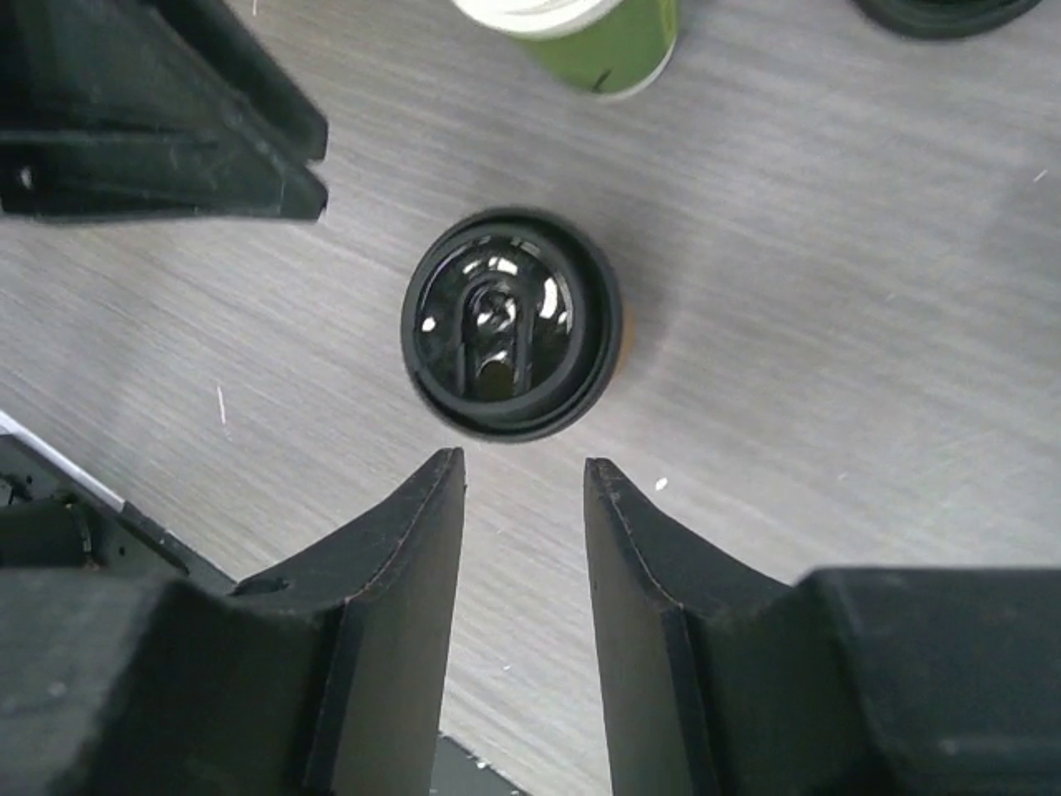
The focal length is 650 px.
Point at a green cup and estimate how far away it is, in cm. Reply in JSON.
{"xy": [605, 48], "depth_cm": 25.4}
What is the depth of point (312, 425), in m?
0.389
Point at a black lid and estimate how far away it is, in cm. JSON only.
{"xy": [514, 310], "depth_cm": 23.2}
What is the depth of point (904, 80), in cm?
27.5
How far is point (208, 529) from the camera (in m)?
0.422
